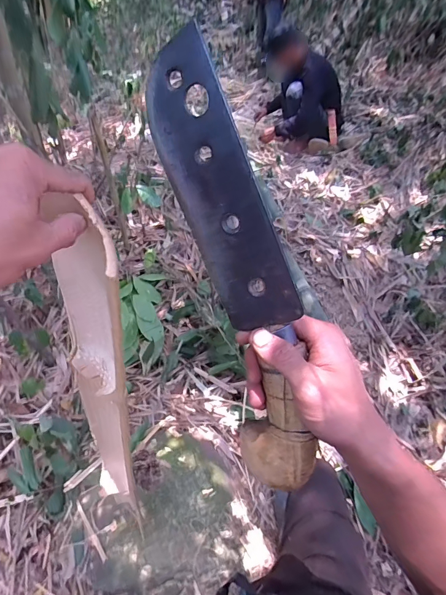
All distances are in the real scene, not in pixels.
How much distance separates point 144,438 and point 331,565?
0.795m

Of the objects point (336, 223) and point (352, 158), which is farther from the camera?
point (352, 158)

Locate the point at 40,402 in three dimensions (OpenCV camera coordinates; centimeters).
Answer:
(-72.2, 41.7, 146.7)

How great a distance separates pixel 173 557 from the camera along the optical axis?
99.4cm

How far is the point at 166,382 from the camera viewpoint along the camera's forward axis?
144.9 cm

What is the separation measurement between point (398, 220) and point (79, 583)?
2095mm

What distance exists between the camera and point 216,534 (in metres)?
1.050

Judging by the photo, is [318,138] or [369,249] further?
[318,138]

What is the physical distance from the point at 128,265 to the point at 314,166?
1516mm

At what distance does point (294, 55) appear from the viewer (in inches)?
94.11

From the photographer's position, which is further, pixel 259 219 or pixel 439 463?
pixel 439 463

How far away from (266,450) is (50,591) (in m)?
1.293

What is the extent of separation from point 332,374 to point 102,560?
3.638ft

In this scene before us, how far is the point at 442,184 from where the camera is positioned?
87.39 inches

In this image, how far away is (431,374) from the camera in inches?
57.69

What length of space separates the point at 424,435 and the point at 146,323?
1164 mm

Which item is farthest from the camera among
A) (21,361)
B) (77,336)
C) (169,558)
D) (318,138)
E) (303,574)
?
(318,138)

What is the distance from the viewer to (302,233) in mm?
2008

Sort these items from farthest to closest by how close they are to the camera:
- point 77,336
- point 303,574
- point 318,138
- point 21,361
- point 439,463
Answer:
point 318,138, point 21,361, point 439,463, point 303,574, point 77,336

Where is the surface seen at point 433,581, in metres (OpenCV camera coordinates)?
(0.180, 0.244, 0.317)

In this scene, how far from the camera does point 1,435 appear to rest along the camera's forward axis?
1391 millimetres

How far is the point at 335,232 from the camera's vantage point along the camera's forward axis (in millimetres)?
2048

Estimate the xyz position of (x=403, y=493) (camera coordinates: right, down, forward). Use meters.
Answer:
(0.142, 0.154, 0.291)
